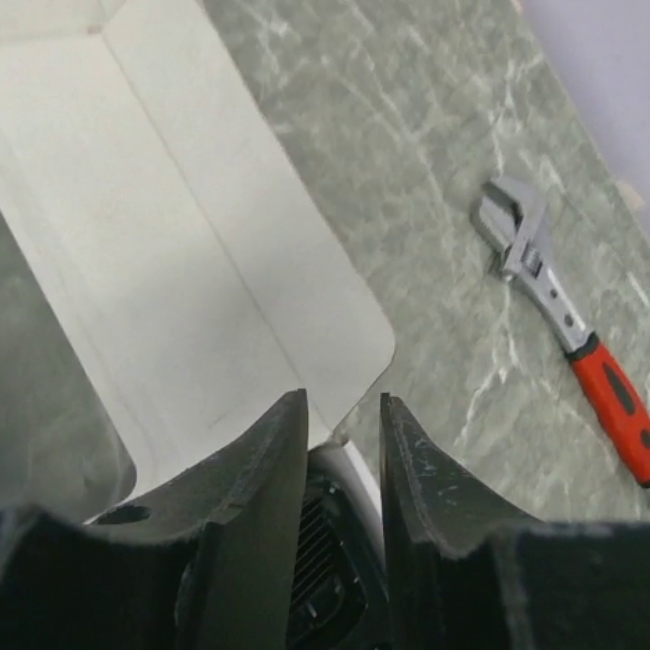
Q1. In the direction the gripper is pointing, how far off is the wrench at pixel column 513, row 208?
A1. 9.2 inches.

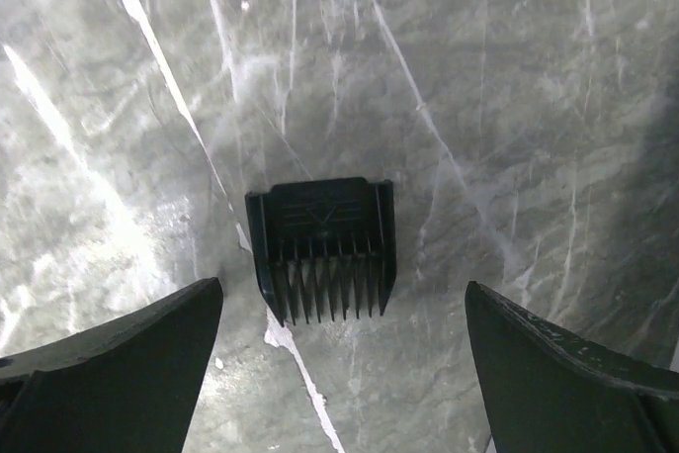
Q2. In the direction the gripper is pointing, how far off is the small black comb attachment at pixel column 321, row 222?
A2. 0.7 inches.

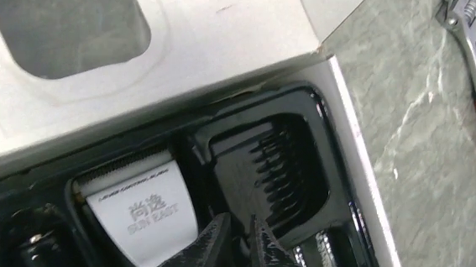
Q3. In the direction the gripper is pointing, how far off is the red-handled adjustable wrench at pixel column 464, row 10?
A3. 8.3 inches.

